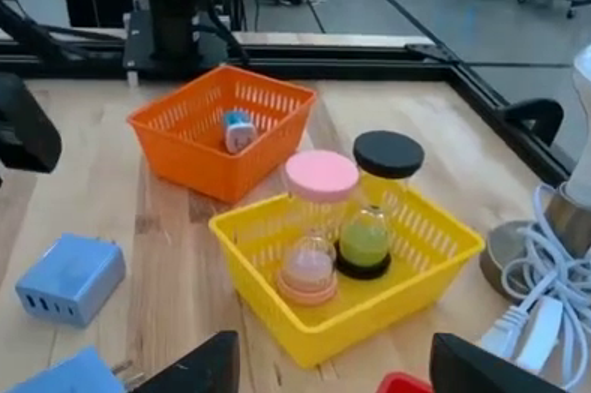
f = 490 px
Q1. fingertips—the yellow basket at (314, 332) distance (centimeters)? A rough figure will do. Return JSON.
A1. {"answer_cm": 15}

